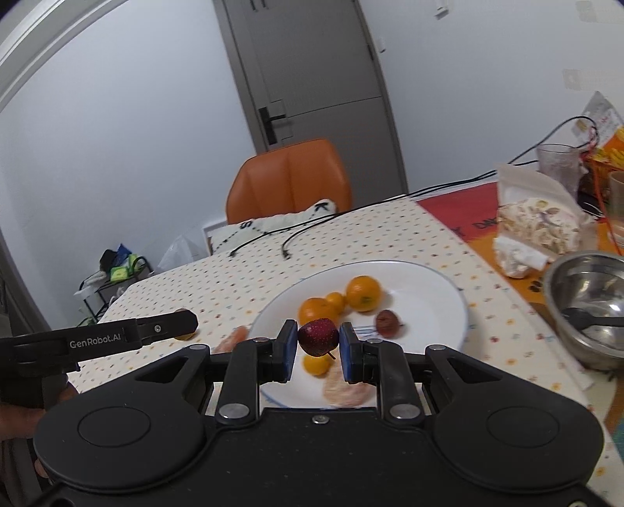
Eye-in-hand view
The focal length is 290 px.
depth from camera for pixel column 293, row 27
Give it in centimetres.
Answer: 135.9 centimetres
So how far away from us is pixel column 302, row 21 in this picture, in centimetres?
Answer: 134.5 centimetres
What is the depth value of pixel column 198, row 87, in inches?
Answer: 57.0 inches
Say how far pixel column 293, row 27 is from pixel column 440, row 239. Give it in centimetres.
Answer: 170.3 centimetres
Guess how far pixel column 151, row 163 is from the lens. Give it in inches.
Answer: 62.5 inches
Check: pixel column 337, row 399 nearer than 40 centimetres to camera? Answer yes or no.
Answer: yes
